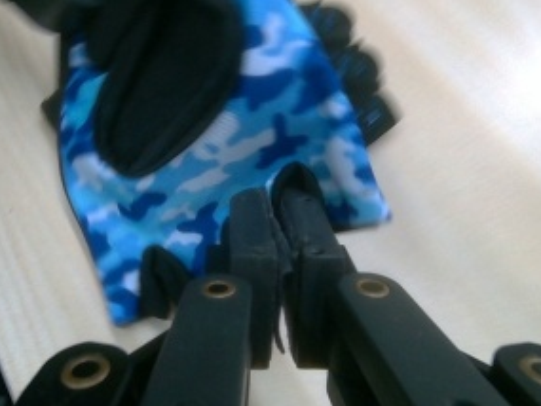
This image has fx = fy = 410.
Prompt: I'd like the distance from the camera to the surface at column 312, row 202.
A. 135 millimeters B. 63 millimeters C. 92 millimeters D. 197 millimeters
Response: C

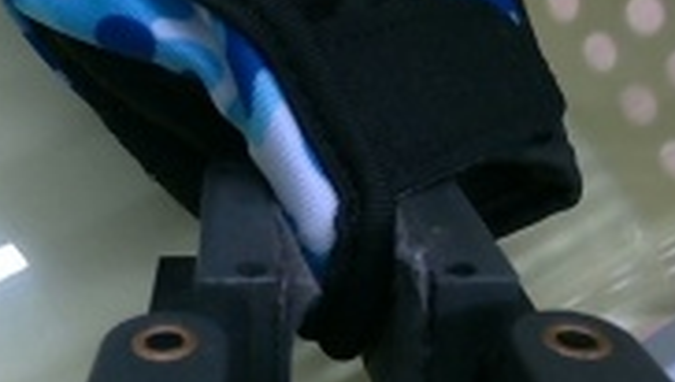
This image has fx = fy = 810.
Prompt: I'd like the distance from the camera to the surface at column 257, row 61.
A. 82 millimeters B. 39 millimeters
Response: A

